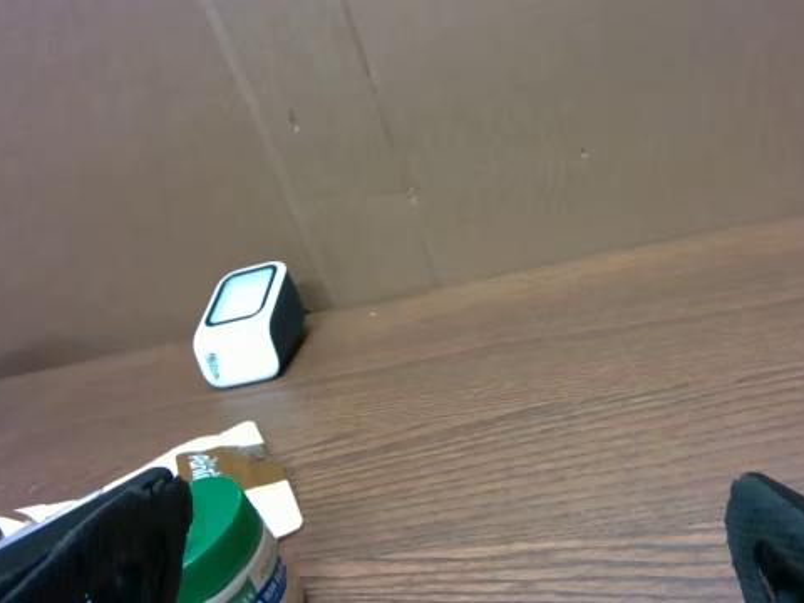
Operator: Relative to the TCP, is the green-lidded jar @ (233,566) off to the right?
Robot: No
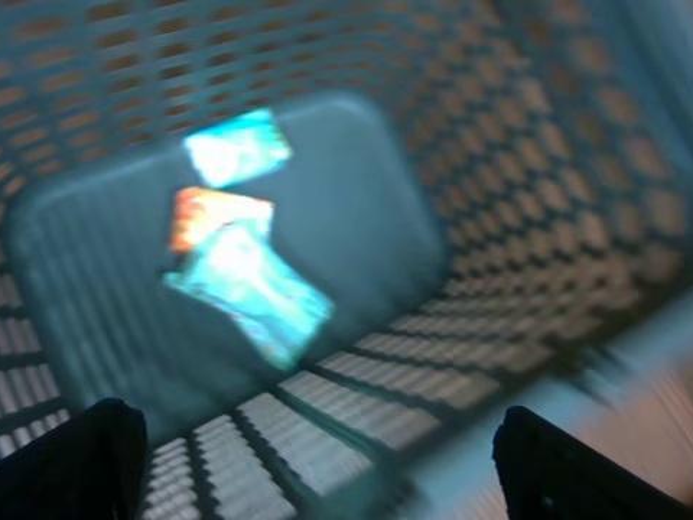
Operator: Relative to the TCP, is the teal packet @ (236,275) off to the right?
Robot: No
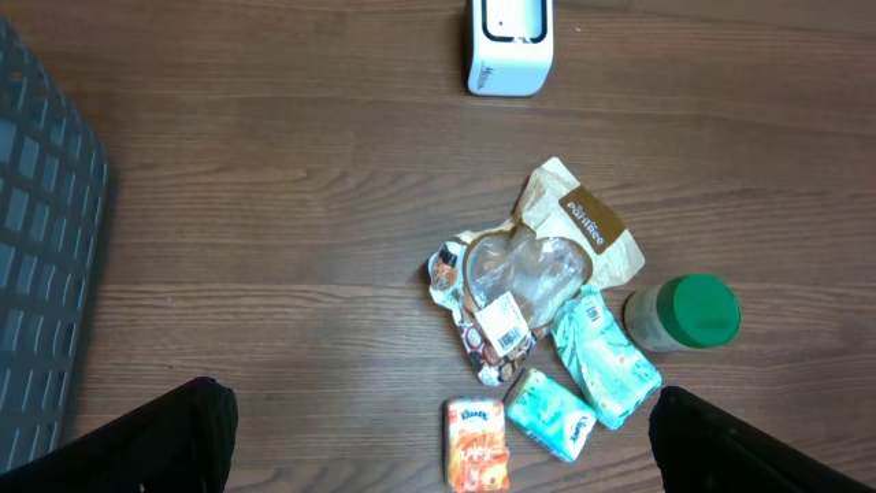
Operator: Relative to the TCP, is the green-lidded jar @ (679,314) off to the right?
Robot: Yes
